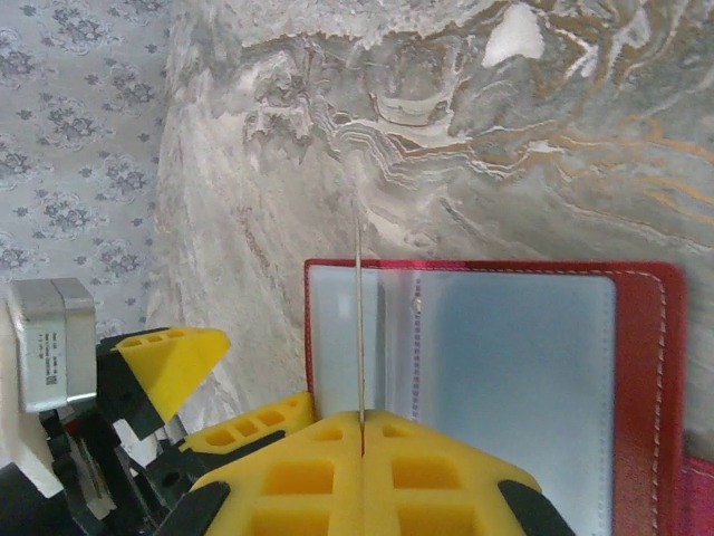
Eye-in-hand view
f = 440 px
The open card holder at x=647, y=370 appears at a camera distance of 9.5 cm.
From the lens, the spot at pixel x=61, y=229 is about 55.9 cm away.
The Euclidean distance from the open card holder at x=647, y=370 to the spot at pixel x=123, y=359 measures 24.6 cm.
